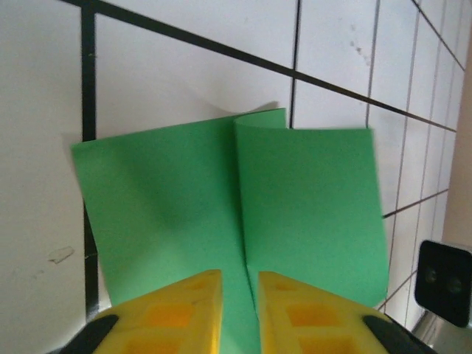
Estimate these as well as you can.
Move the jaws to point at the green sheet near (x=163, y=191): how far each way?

2.7 centimetres to the left, then 2.3 centimetres up

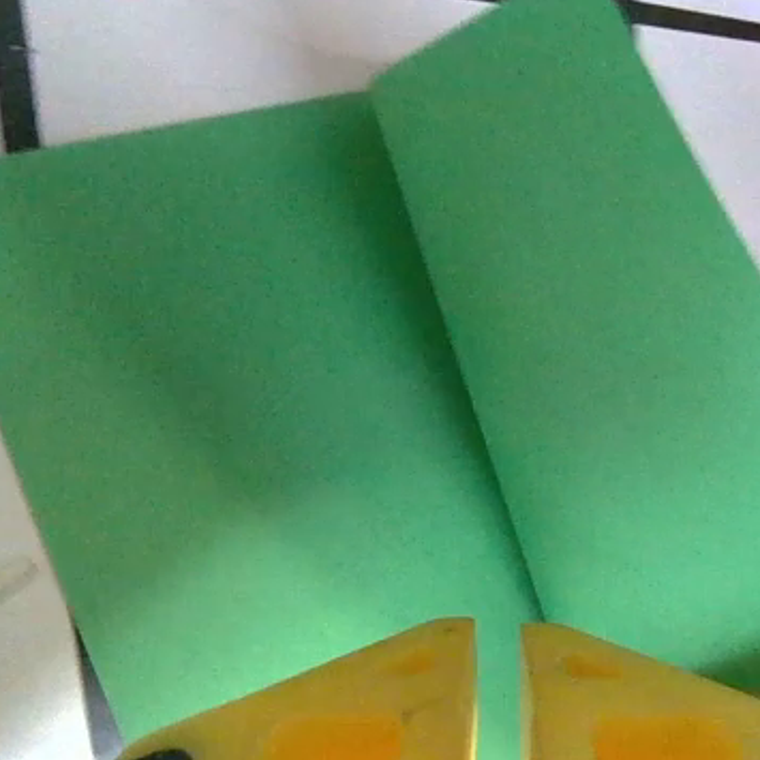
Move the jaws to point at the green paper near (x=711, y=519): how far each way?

2.9 centimetres to the right, then 0.3 centimetres up

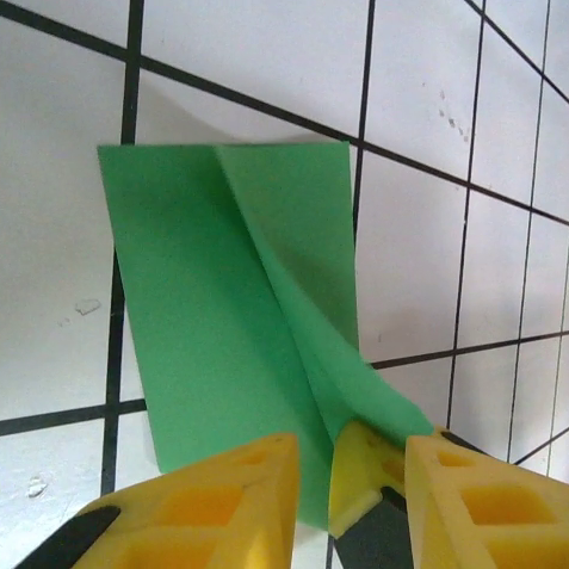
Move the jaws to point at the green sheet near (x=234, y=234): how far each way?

3.9 centimetres to the left, then 1.7 centimetres up

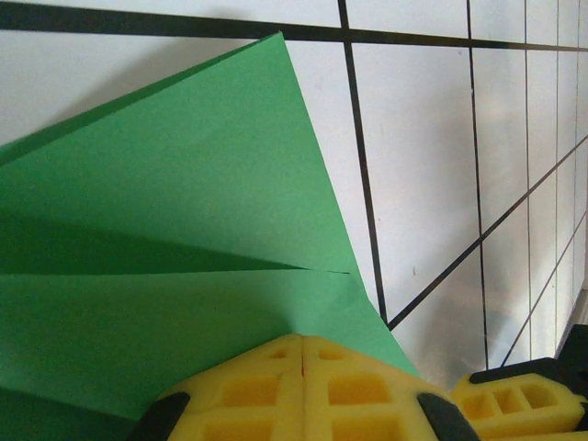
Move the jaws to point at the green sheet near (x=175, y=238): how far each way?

2.4 centimetres to the left, then 3.9 centimetres up

